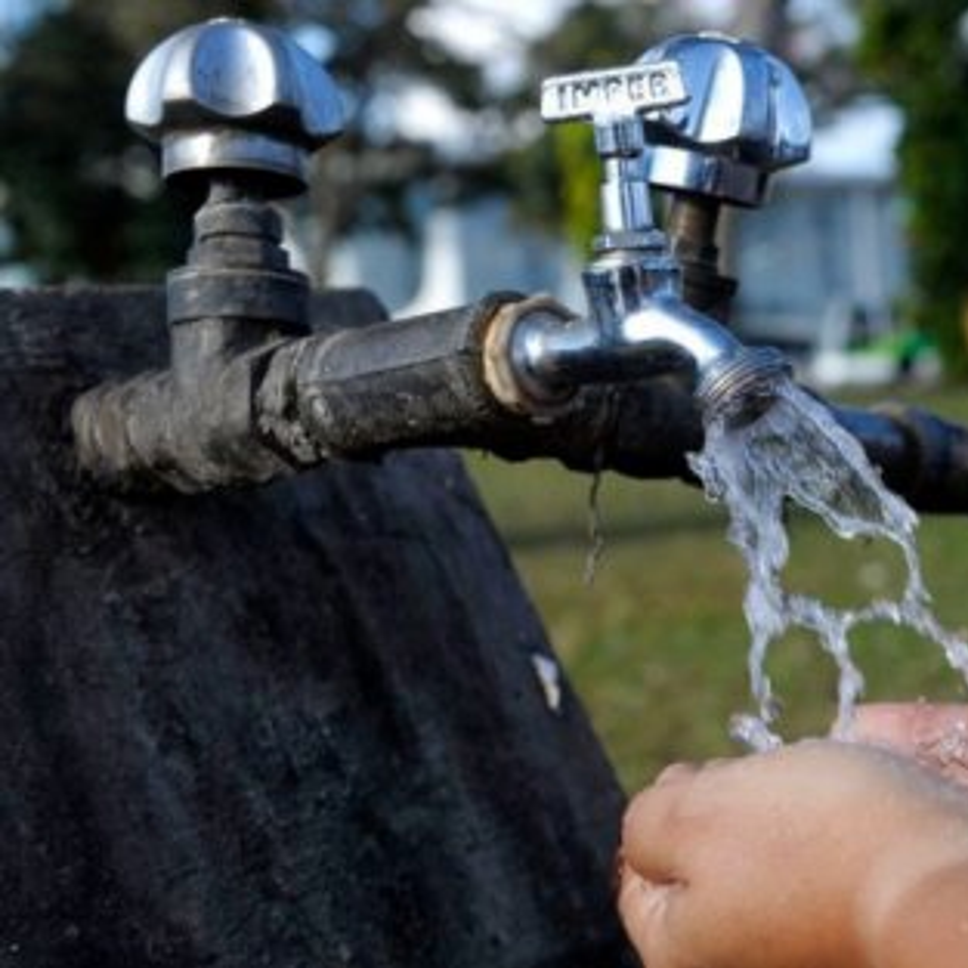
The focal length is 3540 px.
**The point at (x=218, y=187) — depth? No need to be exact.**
1150 millimeters.

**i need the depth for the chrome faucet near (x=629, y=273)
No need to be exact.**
1021 millimeters.

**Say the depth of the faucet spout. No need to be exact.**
1022 millimeters.

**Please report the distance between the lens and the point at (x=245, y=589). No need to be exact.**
1197 millimeters.

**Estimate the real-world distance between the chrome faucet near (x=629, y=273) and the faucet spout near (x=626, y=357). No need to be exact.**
24 millimeters.

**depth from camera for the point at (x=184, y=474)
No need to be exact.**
1145 millimeters.

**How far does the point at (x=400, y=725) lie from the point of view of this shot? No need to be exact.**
1234 millimeters.

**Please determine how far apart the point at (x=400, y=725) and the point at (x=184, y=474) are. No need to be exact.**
138 millimeters.

